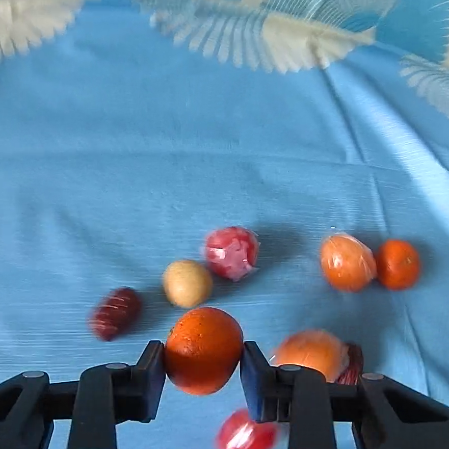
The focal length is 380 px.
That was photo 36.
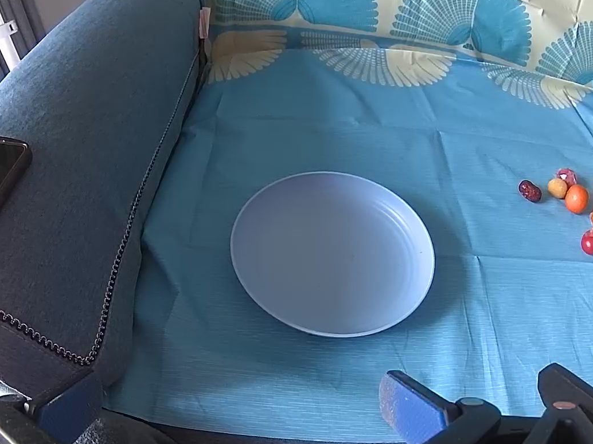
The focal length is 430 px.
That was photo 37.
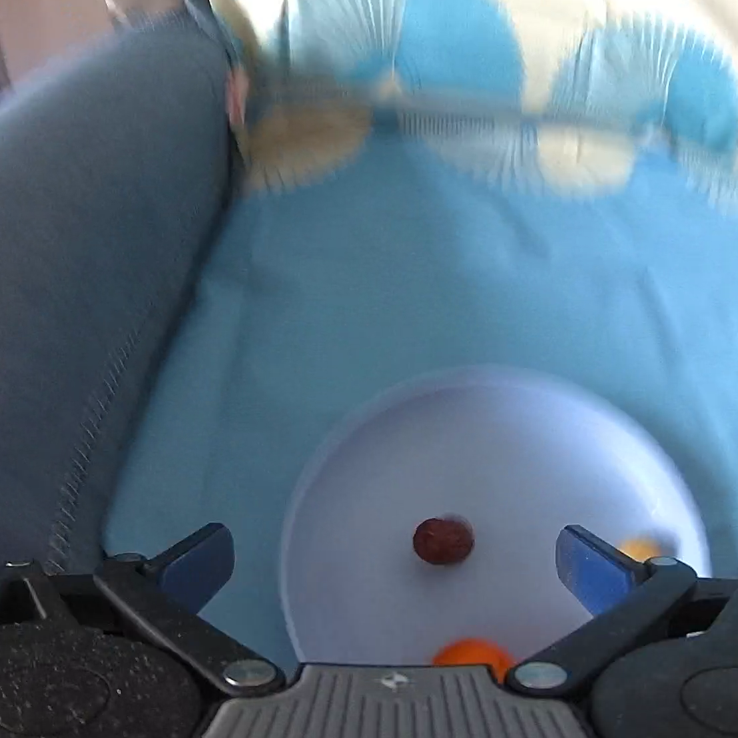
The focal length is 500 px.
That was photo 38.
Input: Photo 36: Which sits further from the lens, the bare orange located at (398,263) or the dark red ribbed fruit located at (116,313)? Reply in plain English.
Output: The bare orange, by depth.
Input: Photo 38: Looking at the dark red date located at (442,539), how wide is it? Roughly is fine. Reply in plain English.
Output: My estimate is 3 centimeters.
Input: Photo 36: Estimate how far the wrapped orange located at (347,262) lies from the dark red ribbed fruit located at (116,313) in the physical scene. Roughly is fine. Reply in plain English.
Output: My estimate is 15 centimeters.
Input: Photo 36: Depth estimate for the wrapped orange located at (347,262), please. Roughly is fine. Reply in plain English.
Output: Estimated at 23 centimeters.
